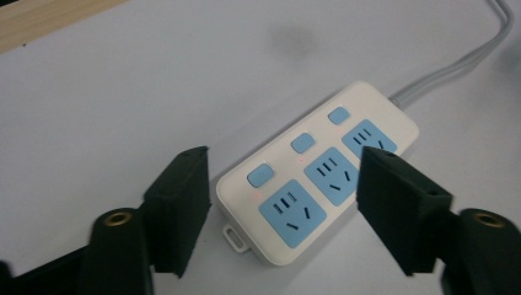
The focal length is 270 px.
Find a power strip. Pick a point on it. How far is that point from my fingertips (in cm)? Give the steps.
Where the fingertips would meet: at (283, 165), depth ≈ 11.4 cm
Power strip: at (318, 169), depth ≈ 19.3 cm
Forward = object depth - fingertip depth = 19.3 - 11.4 = 7.9 cm
Right of the fingertips ≈ 3.2 cm
Down from the fingertips ≈ 0.8 cm
Total distance = √(forward² + right² + down²) = √(7.9² + 3.2² + 0.8²) = 8.6 cm
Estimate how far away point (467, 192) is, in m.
0.23
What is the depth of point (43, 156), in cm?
20.3
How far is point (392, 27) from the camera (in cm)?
32.5
